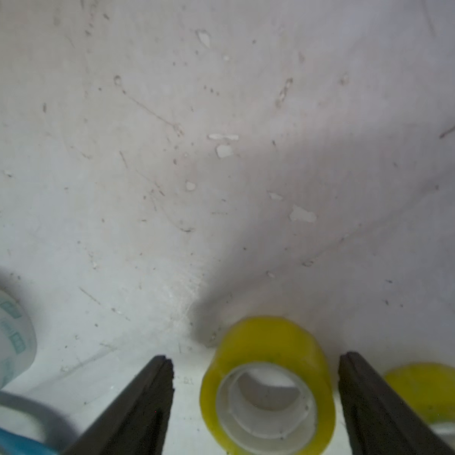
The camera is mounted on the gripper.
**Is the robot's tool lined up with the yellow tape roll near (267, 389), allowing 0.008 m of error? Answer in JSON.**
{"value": false}

